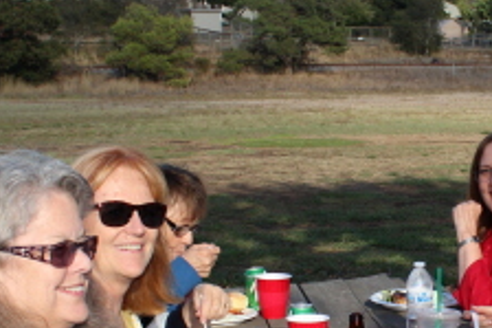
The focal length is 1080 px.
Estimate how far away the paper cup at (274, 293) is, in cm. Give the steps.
Edges: (273, 272), (273, 320)
Physical size ≈ 21.2 cm
Size in the image = 320 − 272 = 48 px
Depth = focal length × physical size ÷ size in the image = 1080 × 21.2 ÷ 48 = 477.0 cm
